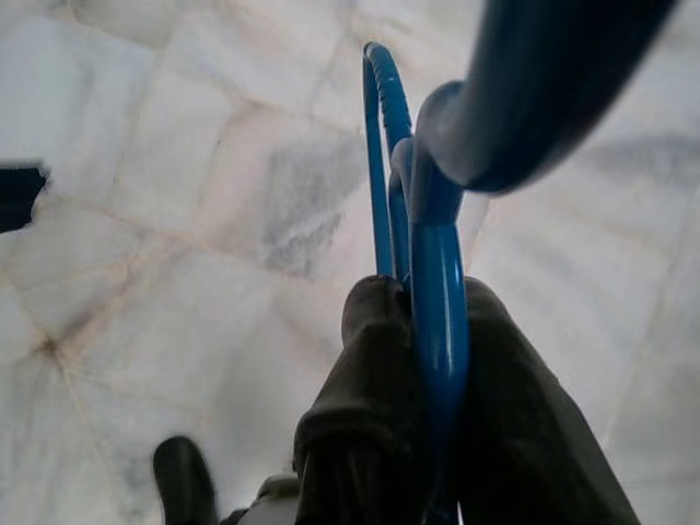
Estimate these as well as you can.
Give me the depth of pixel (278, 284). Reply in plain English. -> The distance between the camera and pixel (278, 284) comes out to 664 mm.
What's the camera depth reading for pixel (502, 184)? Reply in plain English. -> Pixel (502, 184) is at a depth of 64 mm.
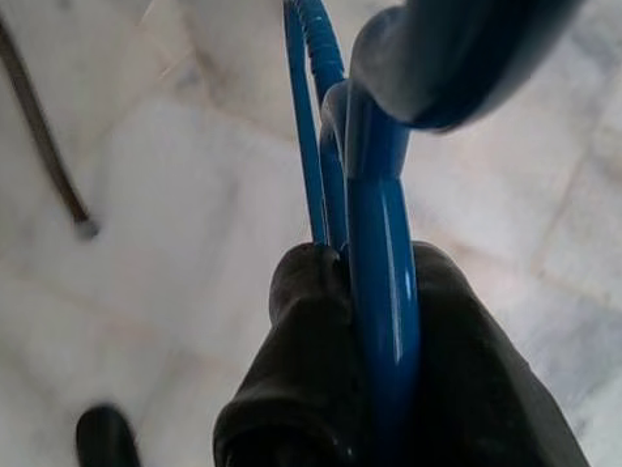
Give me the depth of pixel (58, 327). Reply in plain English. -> The distance between the camera and pixel (58, 327) comes out to 645 mm.
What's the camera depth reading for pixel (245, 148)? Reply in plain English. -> Pixel (245, 148) is at a depth of 671 mm.
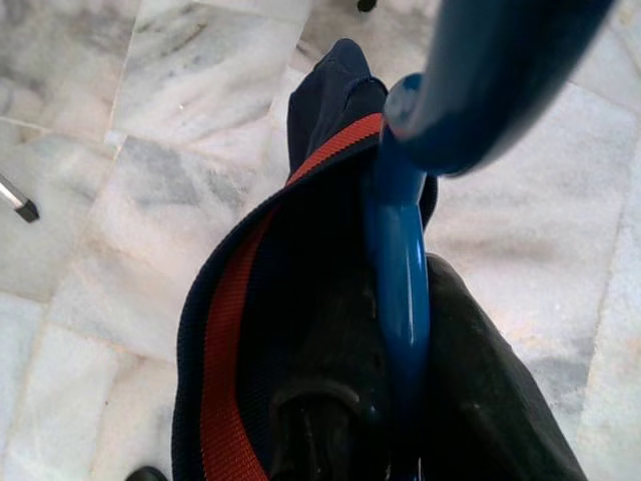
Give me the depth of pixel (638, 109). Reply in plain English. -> The distance between the camera and pixel (638, 109) comes out to 728 mm.
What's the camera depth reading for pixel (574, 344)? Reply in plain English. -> Pixel (574, 344) is at a depth of 646 mm.
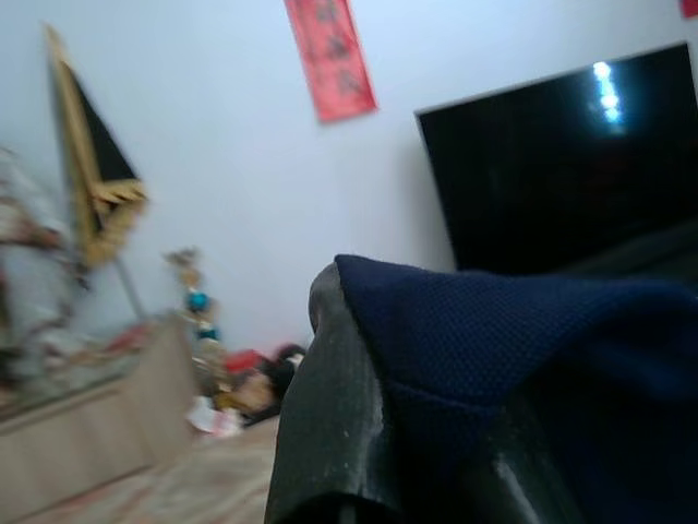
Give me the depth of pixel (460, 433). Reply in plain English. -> The distance between the camera and pixel (460, 433) comes out to 54 mm.
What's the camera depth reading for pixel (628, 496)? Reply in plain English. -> Pixel (628, 496) is at a depth of 72 mm.
